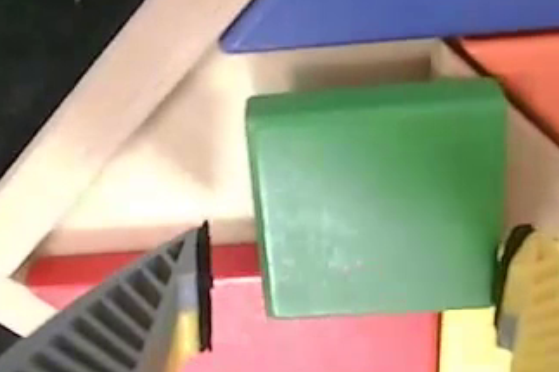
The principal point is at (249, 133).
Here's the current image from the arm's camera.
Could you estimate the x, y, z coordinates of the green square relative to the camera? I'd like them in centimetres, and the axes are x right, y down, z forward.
[1.9, 0.7, 11.5]
